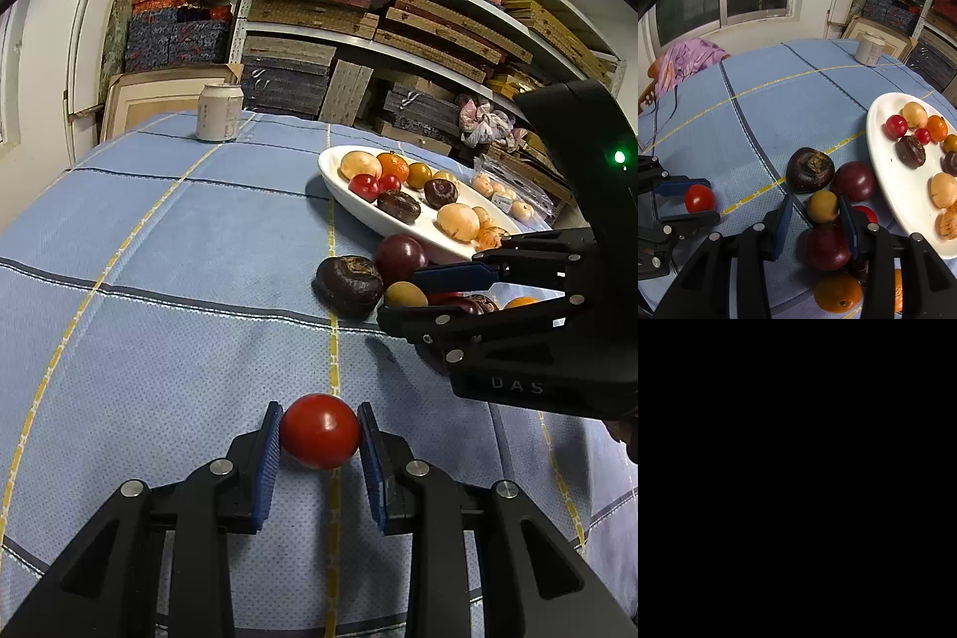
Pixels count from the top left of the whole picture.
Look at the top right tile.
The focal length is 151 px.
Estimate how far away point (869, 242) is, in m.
0.069
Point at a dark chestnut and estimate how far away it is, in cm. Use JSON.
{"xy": [809, 169], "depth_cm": 13.3}
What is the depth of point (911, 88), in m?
0.306
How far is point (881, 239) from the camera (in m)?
0.066
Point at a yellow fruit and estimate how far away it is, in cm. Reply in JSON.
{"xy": [822, 206], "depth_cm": 11.6}
